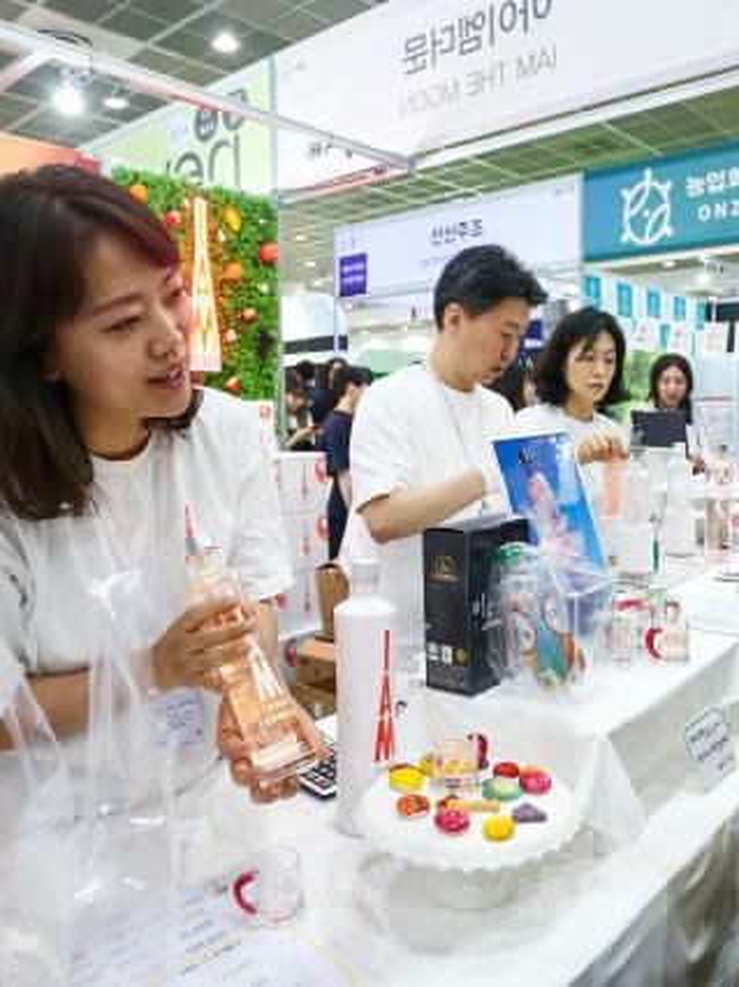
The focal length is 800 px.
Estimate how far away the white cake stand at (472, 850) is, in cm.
93.0
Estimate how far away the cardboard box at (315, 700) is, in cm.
280.9
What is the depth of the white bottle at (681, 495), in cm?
236.7
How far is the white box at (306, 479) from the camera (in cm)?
424.0
